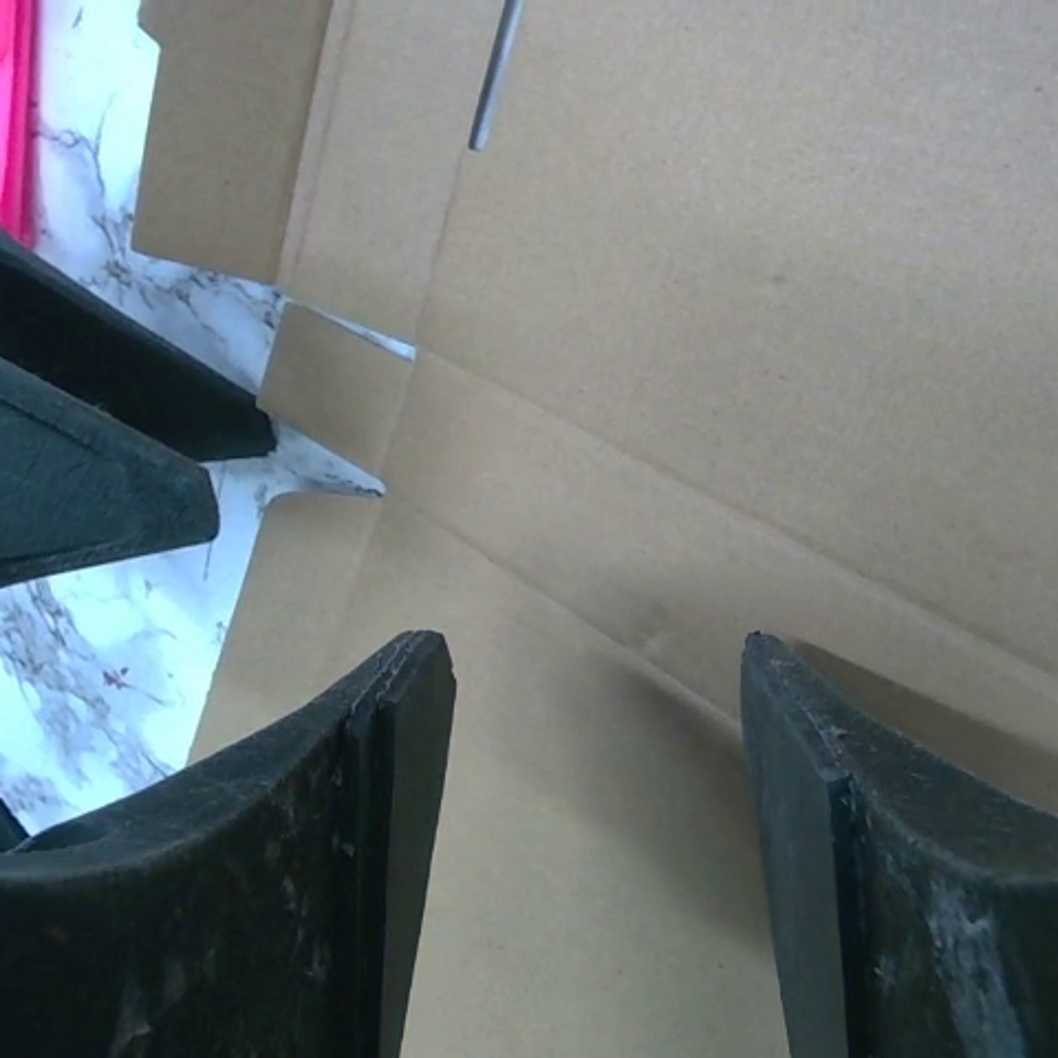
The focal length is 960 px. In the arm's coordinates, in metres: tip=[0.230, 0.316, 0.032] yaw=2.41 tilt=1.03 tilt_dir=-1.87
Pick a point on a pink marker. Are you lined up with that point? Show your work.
Pink marker: pixel (1, 115)
Going straight down, the gripper lands at: (661, 646)
Error right in the picture ≈ -0.224 m
Error up in the picture ≈ 0.148 m
Picture right, in the arm's axes = (cos(yaw), sin(yaw)) = (cos(2.41), sin(2.41)) = (-0.744, 0.668)
Picture up, in the arm's axes = (-sin(yaw), cos(yaw)) = (-0.668, -0.744)
Move = error right · picture right + error up · picture up = -0.224 · (-0.744, 0.668) + 0.148 · (-0.668, -0.744) = (0.068, -0.260) m
Target = tip + move = (0.230, 0.316) + (0.068, -0.260) = (0.298, 0.056) m
Length of the move = √(0.068² + (-0.260)²) = 0.269 m
Lined up (within 0.02 m)? 0.269 ≥ 0.02, so no
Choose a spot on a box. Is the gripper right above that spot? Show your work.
Box: pixel (981, 329)
Going straight down, the gripper lands at: (661, 646)
Error right in the picture ≈ 0.055 m
Error up in the picture ≈ 0.047 m
Picture right, in the arm's axes = (cos(yaw), sin(yaw)) = (cos(2.41), sin(2.41)) = (-0.744, 0.668)
Picture up, in the arm's axes = (-sin(yaw), cos(yaw)) = (-0.668, -0.744)
Move = error right · picture right + error up · picture up = 0.055 · (-0.744, 0.668) + 0.047 · (-0.668, -0.744) = (-0.072, 0.002) m
Target = tip + move = (0.230, 0.316) + (-0.072, 0.002) = (0.158, 0.318) m
Length of the move = √((-0.072)² + 0.002²) = 0.072 m
Lined up (within 0.02 m)? 0.072 ≥ 0.02, so no
